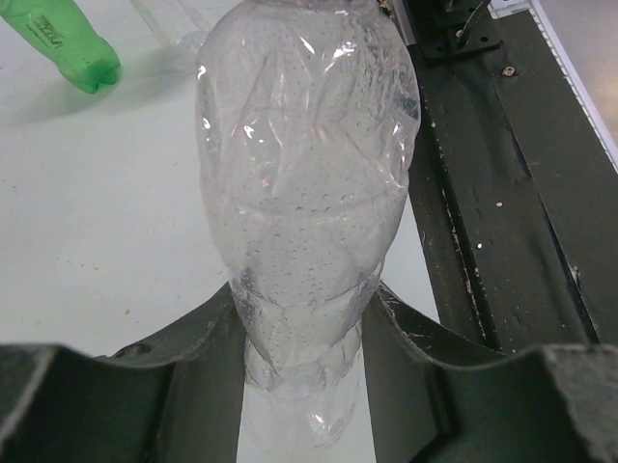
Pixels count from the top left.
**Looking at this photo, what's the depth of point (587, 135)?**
293 mm

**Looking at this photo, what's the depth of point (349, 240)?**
91 mm

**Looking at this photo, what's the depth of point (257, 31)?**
78 mm

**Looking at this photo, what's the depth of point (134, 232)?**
346 mm

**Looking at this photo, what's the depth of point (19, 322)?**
331 mm

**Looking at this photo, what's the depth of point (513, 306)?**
257 mm

